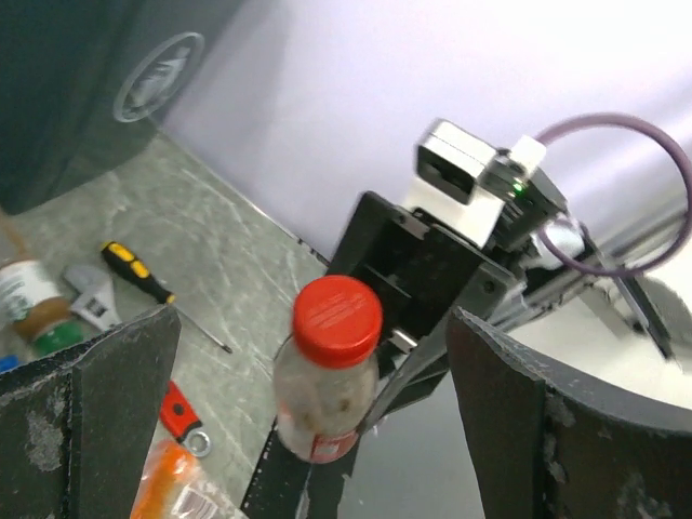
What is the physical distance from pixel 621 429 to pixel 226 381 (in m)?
0.55

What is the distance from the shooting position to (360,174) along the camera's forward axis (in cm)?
80.1

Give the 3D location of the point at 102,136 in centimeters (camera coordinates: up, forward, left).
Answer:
(13.7, 50.8, 27.2)

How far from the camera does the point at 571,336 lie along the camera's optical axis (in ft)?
3.43

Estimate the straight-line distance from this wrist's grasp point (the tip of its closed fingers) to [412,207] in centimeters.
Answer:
18.0

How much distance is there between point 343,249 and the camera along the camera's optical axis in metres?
0.30

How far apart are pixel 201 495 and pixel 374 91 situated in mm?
591

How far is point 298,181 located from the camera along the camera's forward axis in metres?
0.83

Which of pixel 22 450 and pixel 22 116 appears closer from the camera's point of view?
pixel 22 450

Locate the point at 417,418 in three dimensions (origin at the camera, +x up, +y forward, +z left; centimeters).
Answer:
(-25.9, 76.0, -11.6)

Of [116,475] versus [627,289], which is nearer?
[116,475]

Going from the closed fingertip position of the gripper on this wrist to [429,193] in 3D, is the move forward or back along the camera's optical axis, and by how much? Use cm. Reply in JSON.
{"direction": "forward", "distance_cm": 15.5}

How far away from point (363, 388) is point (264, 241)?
22.41 inches

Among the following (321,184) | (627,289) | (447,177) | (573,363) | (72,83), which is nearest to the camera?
(447,177)

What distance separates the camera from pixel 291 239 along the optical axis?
0.83 metres

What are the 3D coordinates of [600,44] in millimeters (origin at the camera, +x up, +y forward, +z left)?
(287, 632, -339)

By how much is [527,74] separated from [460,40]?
10.6 centimetres

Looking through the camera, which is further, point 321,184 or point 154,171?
point 321,184

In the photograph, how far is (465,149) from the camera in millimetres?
269

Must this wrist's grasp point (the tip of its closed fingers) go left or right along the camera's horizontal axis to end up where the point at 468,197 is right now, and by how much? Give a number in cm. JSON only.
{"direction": "right", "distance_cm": 8.5}

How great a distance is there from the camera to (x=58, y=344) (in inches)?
16.82

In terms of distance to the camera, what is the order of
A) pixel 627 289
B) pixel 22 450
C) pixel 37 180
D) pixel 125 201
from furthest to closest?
1. pixel 627 289
2. pixel 125 201
3. pixel 37 180
4. pixel 22 450

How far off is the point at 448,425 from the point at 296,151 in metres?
0.54

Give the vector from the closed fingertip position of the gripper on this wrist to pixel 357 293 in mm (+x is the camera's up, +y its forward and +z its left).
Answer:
(3, 61, -17)

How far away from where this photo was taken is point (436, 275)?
30.1 cm

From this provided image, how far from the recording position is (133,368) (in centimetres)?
11.4

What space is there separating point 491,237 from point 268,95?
0.53 meters
